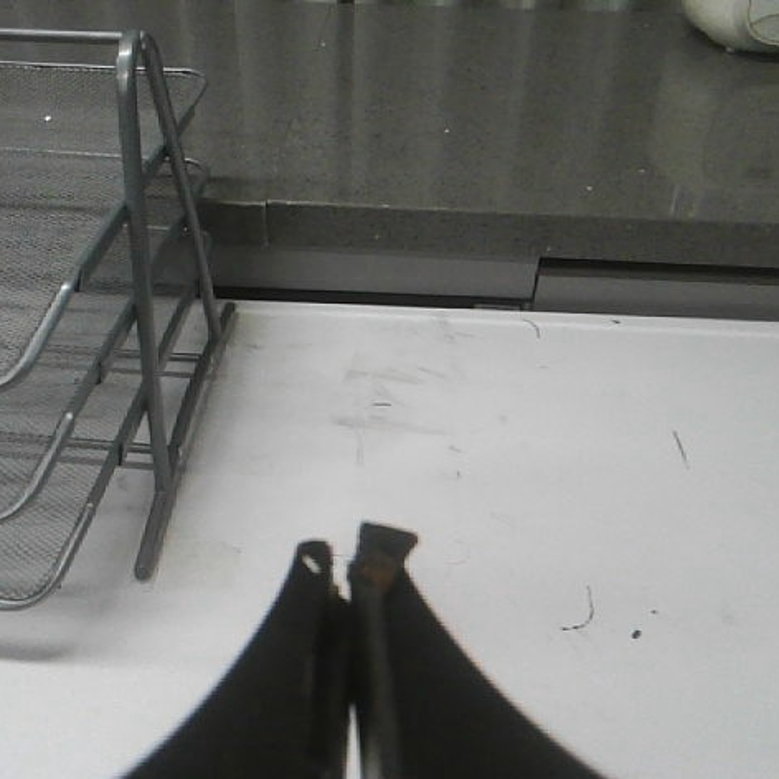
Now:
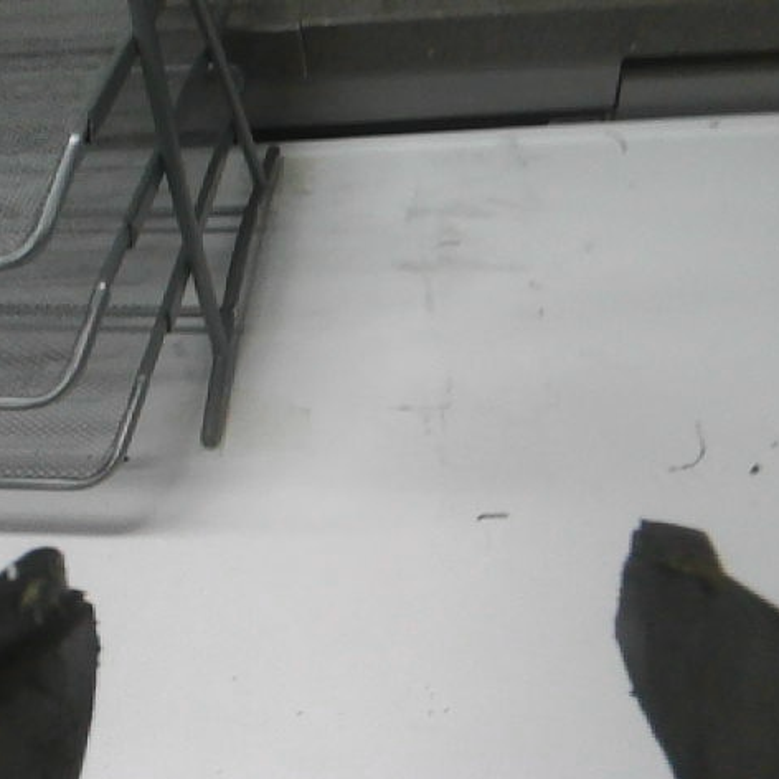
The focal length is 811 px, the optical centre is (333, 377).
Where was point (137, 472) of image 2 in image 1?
[70, 599]
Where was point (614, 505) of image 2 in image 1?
[515, 659]
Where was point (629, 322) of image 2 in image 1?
[536, 489]
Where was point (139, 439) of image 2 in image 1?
[76, 567]
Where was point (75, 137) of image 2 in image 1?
[66, 283]
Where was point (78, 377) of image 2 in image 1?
[31, 499]
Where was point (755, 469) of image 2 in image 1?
[636, 634]
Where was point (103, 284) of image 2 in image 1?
[69, 415]
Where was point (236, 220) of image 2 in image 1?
[191, 366]
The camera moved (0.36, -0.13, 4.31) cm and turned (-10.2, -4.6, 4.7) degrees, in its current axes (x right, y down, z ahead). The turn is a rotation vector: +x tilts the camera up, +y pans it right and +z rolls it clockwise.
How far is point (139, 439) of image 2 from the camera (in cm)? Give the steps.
In image 1: (76, 567)
Lens distortion: small
Corrected for the turn = (76, 567) rotated by (10.2, 4.6, -4.7) degrees = (162, 434)
Disparity in x = 162 − 139 = 23 px
Pixels from centre = 162 − 333 = -171 px
Depth = (focal length × move right − pixels from centre × move ahead) ÷ disparity = (811 × 0.36 − (-171) × 4.31) ÷ 23 = (291.96 − (-737.01)) ÷ 23 = 1028.97 ÷ 23 = 44.7 cm
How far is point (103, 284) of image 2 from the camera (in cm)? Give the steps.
In image 1: (69, 415)
Lens distortion: small
Corrected for the turn = (69, 415) rotated by (10.2, 4.6, -4.7) degrees = (136, 289)
Disparity in x = 136 − 103 = 33 px
Pixels from centre = 136 − 333 = -197 px
Depth = (focal length × move right − pixels from centre × move ahead) ÷ disparity = (811 × 0.36 − (-197) × 4.31) ÷ 33 = (291.96 − (-849.07)) ÷ 33 = 1141.03 ÷ 33 = 34.6 cm
